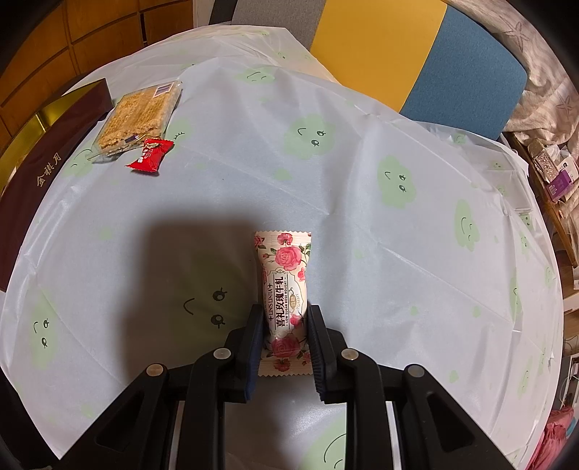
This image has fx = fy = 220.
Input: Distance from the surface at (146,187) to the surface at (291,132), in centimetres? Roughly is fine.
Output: I'd say 13 centimetres.
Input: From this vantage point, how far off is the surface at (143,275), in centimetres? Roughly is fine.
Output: 12 centimetres.
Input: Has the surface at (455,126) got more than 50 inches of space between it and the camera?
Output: nope
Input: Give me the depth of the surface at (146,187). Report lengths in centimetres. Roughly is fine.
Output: I'd say 14 centimetres.
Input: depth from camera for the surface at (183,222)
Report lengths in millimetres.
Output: About 134 millimetres from the camera.
